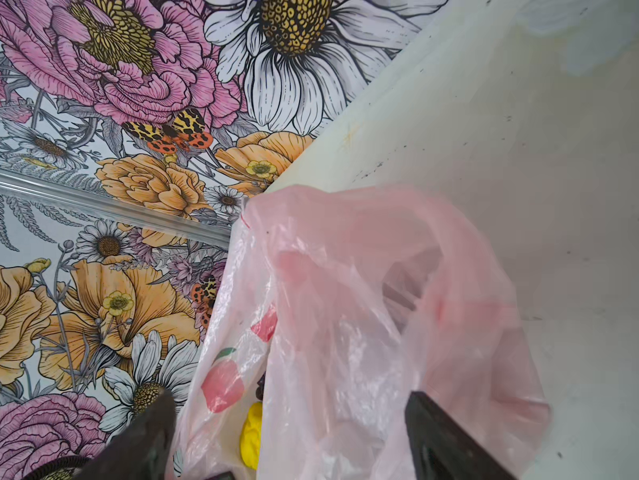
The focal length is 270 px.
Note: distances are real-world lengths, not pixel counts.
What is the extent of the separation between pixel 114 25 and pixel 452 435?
465mm

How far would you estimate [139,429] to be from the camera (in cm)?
6.7

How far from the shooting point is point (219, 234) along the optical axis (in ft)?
2.691

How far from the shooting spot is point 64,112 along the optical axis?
0.416 meters

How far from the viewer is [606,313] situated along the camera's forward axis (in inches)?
6.06

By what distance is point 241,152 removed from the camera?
1.666ft

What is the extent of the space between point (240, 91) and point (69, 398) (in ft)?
2.326

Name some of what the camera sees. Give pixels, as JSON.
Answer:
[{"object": "yellow fruit", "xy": [251, 432]}]

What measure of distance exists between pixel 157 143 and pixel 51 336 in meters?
0.485

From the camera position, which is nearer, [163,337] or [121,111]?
[121,111]

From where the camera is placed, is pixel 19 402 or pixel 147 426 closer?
pixel 147 426

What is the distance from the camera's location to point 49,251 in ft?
1.886

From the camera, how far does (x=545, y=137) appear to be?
0.648ft

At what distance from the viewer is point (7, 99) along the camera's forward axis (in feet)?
1.281

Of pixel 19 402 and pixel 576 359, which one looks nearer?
pixel 576 359

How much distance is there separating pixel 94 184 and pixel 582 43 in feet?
2.683

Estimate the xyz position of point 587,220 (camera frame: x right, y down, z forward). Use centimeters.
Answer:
(15.0, -1.0, 17.0)

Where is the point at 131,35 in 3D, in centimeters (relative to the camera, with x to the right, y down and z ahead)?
(-23.2, -23.5, 31.7)
